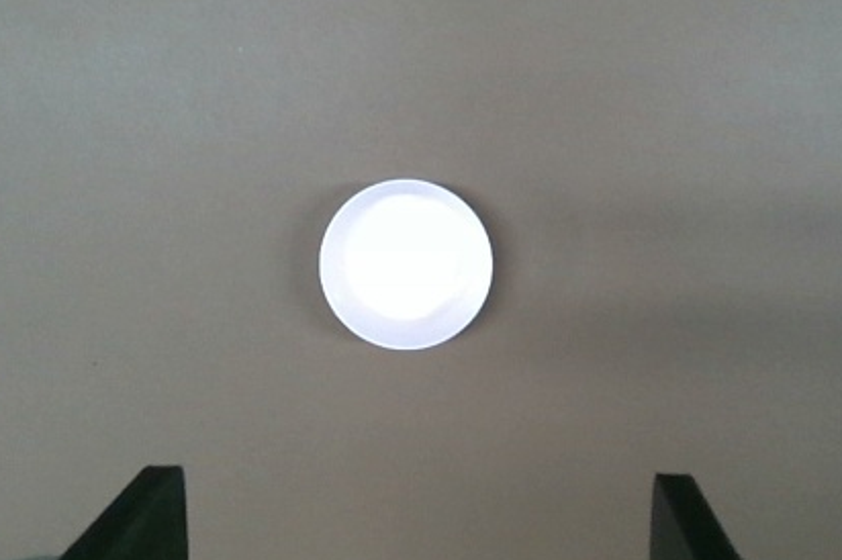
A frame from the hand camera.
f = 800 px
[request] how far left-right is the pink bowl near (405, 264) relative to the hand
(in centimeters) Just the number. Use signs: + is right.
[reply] -3.8
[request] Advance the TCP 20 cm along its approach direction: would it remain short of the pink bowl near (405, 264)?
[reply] yep
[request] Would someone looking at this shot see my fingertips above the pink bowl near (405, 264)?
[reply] nope
